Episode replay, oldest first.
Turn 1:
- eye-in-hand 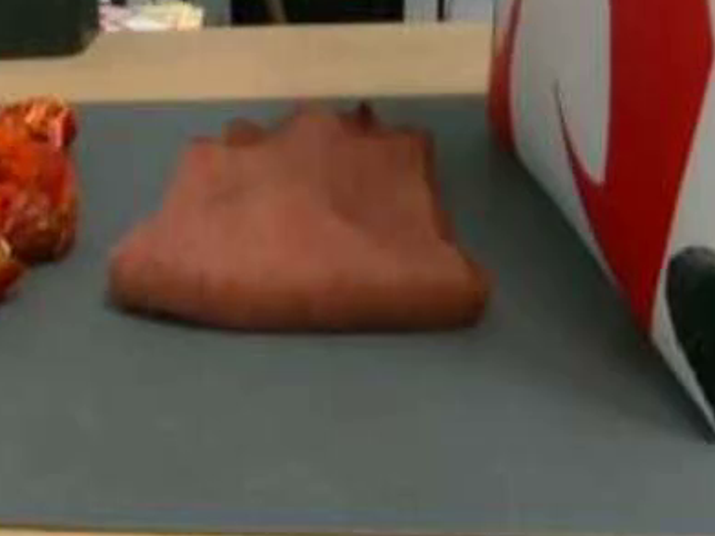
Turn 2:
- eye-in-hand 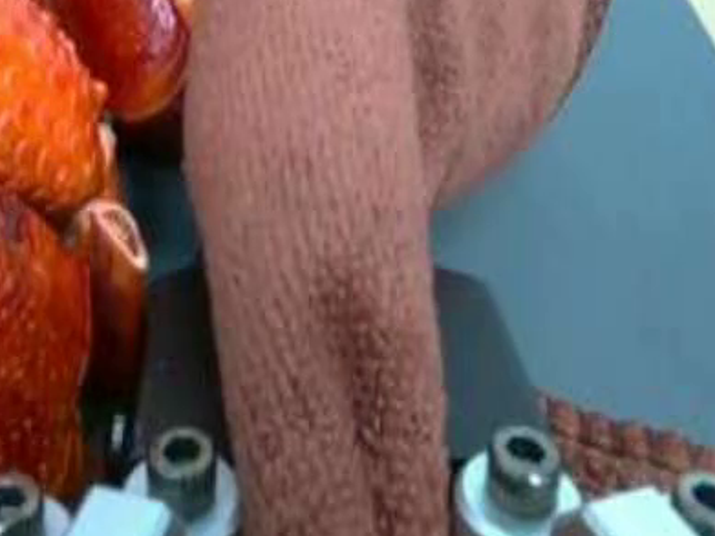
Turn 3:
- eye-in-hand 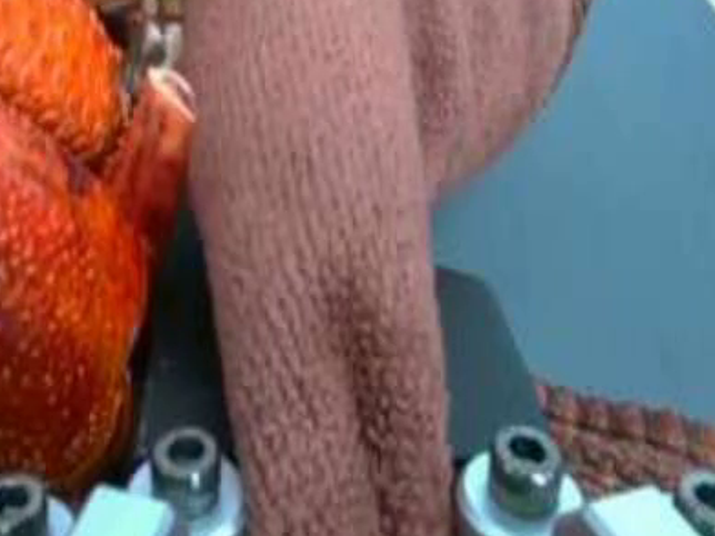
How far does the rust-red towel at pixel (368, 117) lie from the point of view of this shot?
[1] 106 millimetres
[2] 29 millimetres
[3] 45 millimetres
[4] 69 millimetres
1
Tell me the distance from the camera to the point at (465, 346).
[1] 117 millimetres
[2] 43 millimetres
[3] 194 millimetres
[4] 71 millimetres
1
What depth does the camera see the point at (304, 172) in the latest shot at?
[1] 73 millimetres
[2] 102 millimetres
2
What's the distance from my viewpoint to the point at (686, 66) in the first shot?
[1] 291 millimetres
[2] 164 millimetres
1
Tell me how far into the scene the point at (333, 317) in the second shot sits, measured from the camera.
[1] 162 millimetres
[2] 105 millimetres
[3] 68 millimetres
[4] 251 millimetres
2
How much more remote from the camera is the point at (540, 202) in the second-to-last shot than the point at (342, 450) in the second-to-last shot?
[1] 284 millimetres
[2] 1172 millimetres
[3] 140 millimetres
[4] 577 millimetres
3
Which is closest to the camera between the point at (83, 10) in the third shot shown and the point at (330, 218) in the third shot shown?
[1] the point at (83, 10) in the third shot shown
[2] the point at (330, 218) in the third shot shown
2
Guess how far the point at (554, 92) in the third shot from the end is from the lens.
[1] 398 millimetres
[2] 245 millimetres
1
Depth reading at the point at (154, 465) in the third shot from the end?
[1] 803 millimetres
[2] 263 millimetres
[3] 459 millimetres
2
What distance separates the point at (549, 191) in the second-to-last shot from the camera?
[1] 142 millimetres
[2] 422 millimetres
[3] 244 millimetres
3
